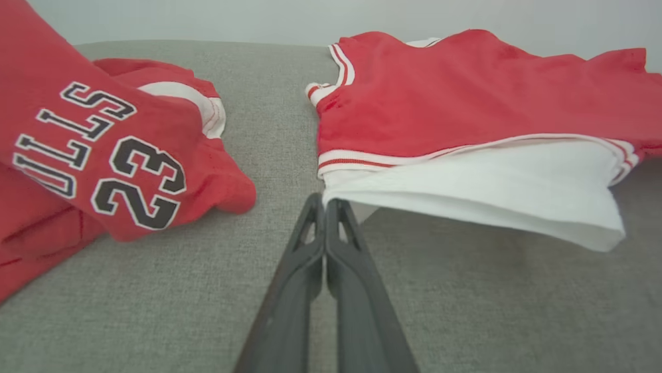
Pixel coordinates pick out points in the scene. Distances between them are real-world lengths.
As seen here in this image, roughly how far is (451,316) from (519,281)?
42mm

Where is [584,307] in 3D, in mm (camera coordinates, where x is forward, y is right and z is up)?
(155, 119, -57)

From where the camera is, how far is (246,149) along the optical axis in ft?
0.676

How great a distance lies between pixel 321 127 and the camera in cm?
21.3

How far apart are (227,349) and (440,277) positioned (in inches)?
3.91

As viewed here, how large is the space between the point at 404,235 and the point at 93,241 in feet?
0.507

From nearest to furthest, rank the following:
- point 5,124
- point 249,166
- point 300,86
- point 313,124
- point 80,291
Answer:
point 5,124, point 80,291, point 249,166, point 313,124, point 300,86

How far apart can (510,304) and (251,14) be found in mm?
513

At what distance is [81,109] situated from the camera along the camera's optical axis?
4.67 inches

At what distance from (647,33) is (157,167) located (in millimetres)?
800

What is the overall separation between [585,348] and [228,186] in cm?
17.8

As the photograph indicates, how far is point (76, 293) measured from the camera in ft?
0.456

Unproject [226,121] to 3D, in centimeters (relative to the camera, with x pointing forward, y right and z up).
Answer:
(22.6, -7.4, 4.6)

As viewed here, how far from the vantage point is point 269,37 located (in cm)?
51.7

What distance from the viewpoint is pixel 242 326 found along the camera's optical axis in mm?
137

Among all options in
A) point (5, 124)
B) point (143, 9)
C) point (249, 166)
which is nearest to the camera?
point (5, 124)

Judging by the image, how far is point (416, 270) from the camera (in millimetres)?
158

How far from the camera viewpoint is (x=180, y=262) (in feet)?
0.497

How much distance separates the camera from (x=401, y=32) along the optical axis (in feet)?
1.726

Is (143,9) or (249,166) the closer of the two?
(249,166)

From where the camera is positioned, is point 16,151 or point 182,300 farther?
point 182,300

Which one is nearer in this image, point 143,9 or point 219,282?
point 219,282

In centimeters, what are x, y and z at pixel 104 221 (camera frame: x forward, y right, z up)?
(12.7, -9.1, -1.4)
